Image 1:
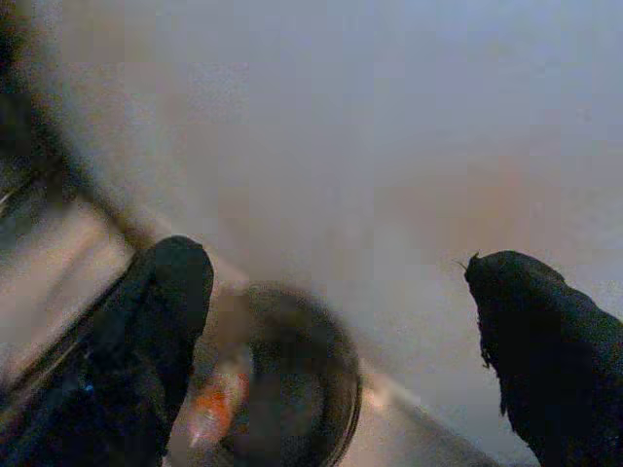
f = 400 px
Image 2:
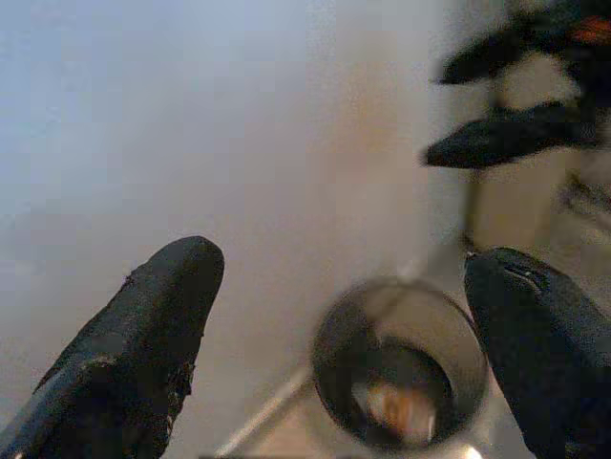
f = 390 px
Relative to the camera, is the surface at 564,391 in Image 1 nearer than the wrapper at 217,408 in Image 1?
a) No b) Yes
b)
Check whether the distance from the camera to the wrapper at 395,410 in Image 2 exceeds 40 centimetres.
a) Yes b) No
a)
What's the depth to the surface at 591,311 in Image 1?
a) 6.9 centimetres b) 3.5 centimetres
a)
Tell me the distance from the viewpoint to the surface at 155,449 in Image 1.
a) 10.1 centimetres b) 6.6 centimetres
b)
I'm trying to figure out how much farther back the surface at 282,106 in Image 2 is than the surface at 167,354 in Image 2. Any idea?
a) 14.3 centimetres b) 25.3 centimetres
b)
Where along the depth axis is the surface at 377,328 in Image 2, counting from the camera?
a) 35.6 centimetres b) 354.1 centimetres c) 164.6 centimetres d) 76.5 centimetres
d)
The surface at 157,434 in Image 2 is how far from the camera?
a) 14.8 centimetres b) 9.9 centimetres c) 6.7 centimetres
c)
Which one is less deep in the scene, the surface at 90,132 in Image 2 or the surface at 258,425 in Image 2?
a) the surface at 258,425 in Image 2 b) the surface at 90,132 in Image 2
b)
